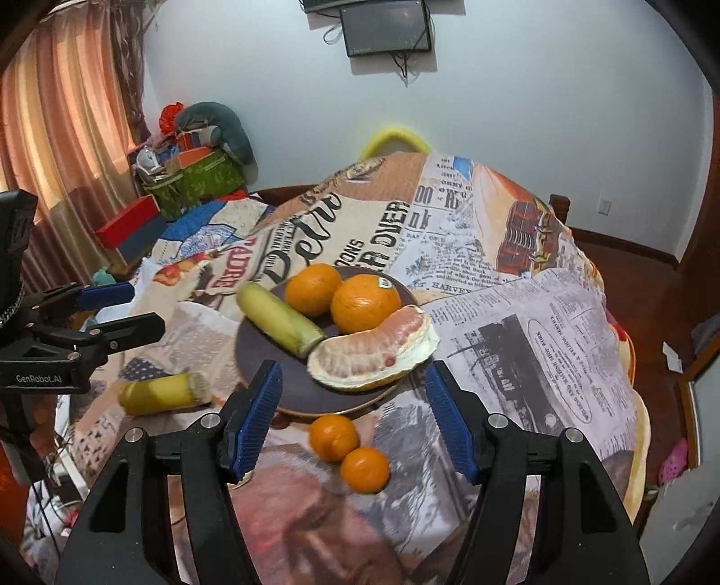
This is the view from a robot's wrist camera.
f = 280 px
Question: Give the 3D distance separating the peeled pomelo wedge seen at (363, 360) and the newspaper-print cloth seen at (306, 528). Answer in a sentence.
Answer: The real-world distance between the peeled pomelo wedge seen at (363, 360) and the newspaper-print cloth seen at (306, 528) is approximately 5.7 inches.

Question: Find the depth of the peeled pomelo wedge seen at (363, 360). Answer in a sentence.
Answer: Seen from the camera, the peeled pomelo wedge seen at (363, 360) lies at a depth of 8.8 inches.

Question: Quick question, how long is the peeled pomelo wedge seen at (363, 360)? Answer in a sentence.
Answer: From one end to the other, the peeled pomelo wedge seen at (363, 360) is roughly 4.3 inches.

